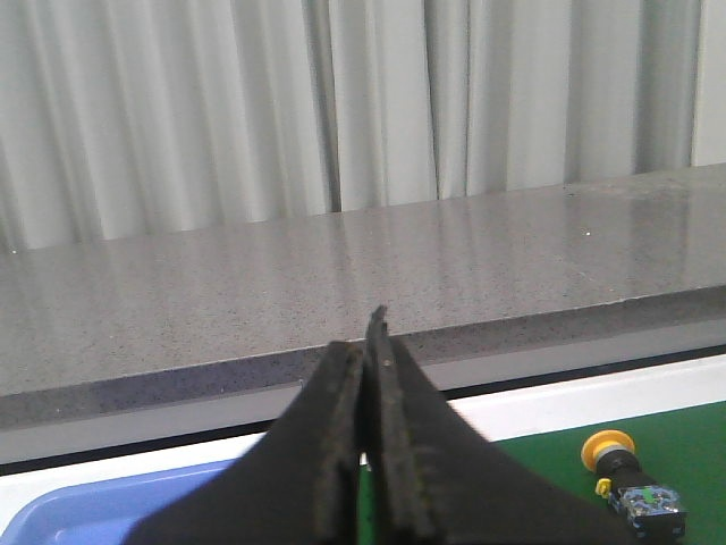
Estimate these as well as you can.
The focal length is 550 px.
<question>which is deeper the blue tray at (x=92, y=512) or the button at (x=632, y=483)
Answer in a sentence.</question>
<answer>Between the blue tray at (x=92, y=512) and the button at (x=632, y=483), the more distant from the lens is the blue tray.</answer>
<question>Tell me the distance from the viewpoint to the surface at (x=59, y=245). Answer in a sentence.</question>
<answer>The surface at (x=59, y=245) is at a depth of 1184 mm.</answer>
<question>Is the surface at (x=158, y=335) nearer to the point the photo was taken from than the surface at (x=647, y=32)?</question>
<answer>Yes.</answer>
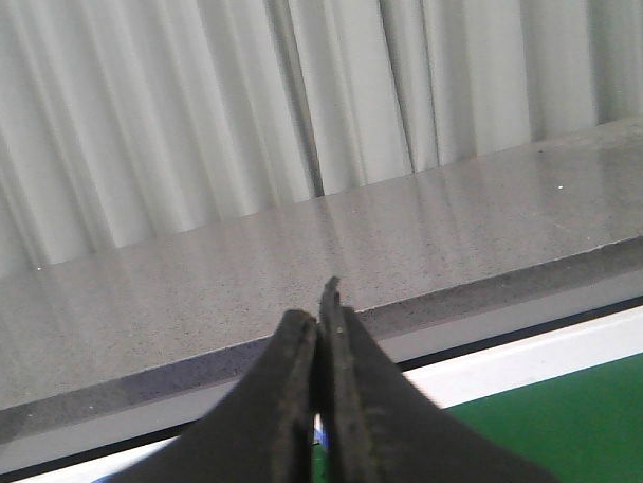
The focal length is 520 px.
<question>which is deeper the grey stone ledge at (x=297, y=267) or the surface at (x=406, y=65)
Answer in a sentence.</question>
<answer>Between the grey stone ledge at (x=297, y=267) and the surface at (x=406, y=65), the more distant from the lens is the surface at (x=406, y=65).</answer>
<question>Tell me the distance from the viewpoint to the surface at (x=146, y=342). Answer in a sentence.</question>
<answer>The surface at (x=146, y=342) is at a depth of 683 mm.</answer>
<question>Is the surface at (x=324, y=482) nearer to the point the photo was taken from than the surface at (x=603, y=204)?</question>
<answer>Yes.</answer>
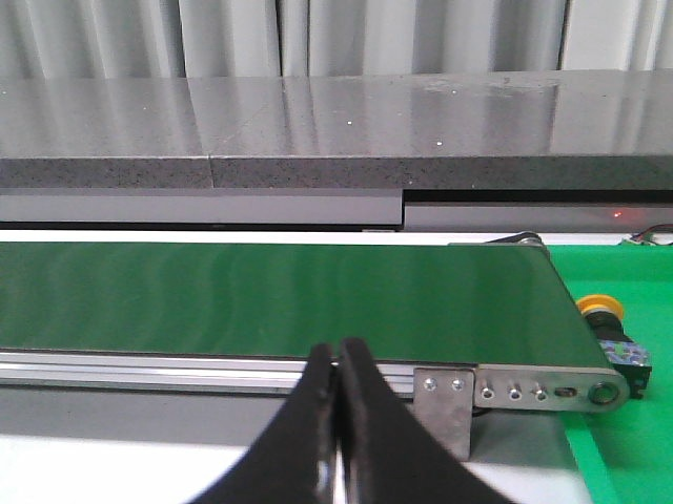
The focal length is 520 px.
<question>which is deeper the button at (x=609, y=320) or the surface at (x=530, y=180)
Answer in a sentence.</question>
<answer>Between the button at (x=609, y=320) and the surface at (x=530, y=180), the more distant from the lens is the surface at (x=530, y=180).</answer>
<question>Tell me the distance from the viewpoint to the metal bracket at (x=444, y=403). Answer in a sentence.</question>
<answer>The metal bracket at (x=444, y=403) is at a depth of 302 mm.</answer>
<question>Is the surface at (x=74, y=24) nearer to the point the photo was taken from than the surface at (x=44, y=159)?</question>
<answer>No.</answer>
